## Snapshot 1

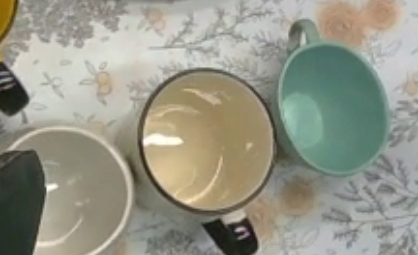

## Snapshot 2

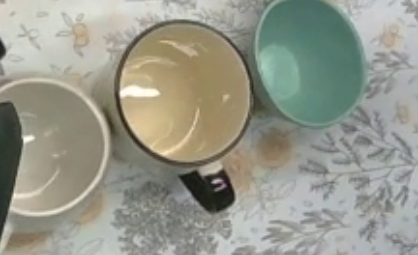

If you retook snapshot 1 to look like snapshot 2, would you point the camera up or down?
down
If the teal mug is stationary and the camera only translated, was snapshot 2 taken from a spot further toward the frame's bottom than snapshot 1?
yes
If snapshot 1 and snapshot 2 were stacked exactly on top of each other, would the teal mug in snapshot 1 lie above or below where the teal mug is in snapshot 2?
below
